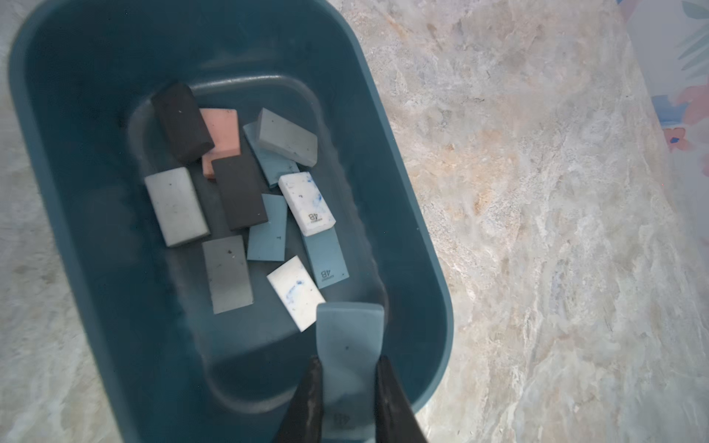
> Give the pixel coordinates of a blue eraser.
(348, 333)
